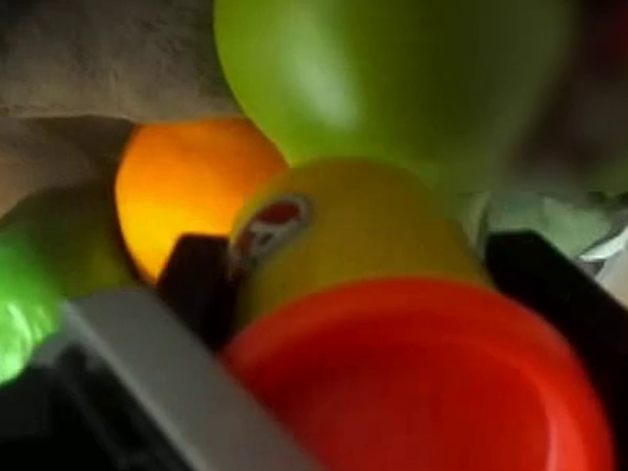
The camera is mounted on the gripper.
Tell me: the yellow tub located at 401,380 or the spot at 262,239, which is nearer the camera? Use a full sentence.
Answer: The yellow tub located at 401,380 and the spot at 262,239 differ in depth, and the closer of them is the yellow tub located at 401,380.
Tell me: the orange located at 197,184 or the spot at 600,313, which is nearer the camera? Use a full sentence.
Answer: The orange located at 197,184 and the spot at 600,313 differ in depth, and the closer of them is the spot at 600,313.
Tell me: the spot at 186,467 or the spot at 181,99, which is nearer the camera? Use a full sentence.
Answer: The spot at 186,467 and the spot at 181,99 differ in depth, and the closer of them is the spot at 186,467.
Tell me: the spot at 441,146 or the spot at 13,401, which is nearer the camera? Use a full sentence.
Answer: The spot at 441,146 and the spot at 13,401 differ in depth, and the closer of them is the spot at 13,401.
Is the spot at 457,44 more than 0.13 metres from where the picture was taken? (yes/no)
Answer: Yes.
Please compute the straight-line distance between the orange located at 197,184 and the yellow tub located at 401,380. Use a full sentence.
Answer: Measured in 3D, the distance from the orange located at 197,184 to the yellow tub located at 401,380 is 0.147 metres.
